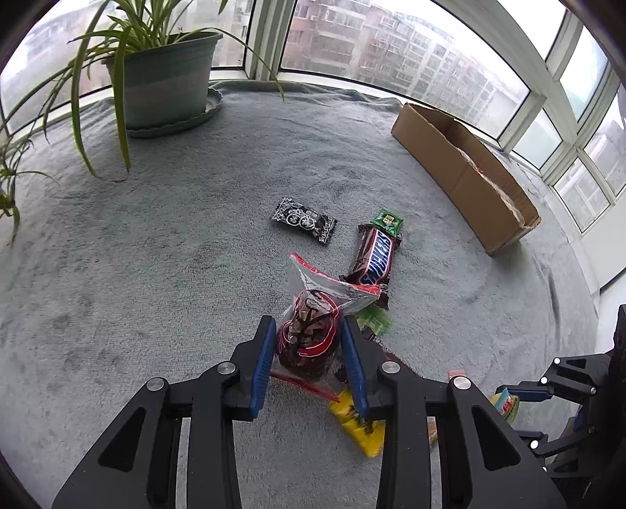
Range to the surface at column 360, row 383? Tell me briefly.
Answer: It's roughly 0.068 m from the lens.
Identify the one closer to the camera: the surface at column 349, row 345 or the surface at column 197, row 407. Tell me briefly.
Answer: The surface at column 197, row 407.
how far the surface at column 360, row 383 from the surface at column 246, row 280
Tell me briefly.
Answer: ~0.113 m
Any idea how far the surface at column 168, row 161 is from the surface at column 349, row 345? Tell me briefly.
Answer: My estimate is 0.239 m.
